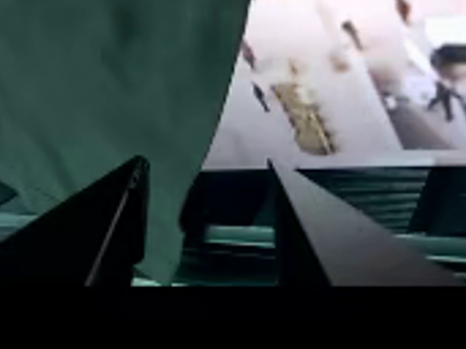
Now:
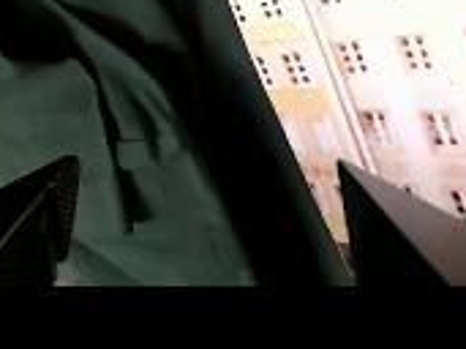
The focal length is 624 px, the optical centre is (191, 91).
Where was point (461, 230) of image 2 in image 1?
on the gripper
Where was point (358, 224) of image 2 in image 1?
on the gripper
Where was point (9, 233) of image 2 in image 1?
on the gripper
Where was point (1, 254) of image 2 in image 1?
on the gripper
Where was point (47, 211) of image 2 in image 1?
on the gripper
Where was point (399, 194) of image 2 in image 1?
on the gripper
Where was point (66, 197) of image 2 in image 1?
on the gripper
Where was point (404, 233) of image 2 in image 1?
on the gripper
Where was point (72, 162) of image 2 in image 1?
on the gripper
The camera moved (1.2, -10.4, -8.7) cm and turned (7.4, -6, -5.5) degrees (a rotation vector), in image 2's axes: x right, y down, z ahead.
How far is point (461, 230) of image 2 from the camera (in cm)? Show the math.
Match in image 1: it moves with the camera, so can't triangulate
Depth by eye ~ 14.6 cm
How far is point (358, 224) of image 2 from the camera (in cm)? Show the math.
Match in image 1: it moves with the camera, so can't triangulate
Depth by eye ~ 17.8 cm
